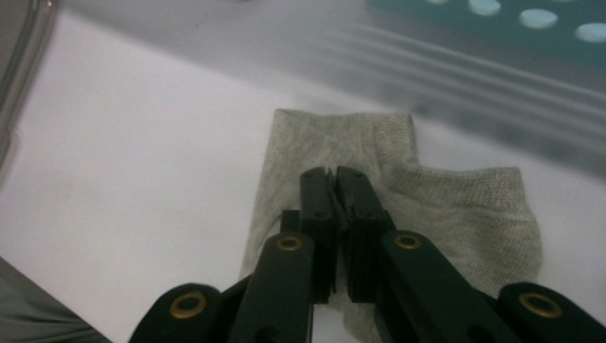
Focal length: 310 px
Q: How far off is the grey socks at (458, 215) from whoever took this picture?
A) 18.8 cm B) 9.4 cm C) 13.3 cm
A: B) 9.4 cm
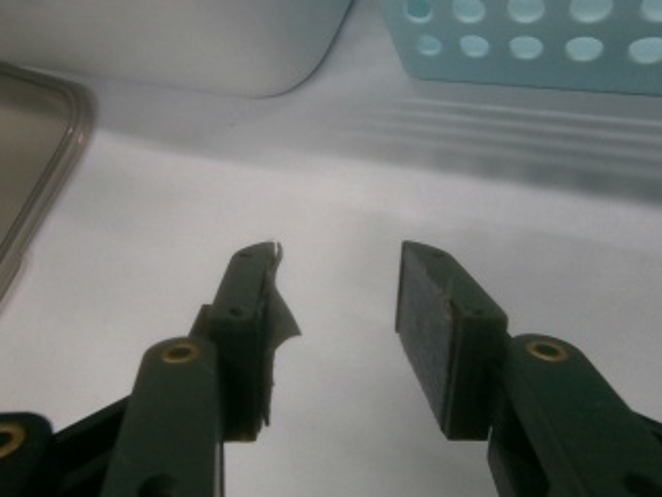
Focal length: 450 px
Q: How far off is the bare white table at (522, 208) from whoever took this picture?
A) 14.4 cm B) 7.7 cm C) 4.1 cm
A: A) 14.4 cm
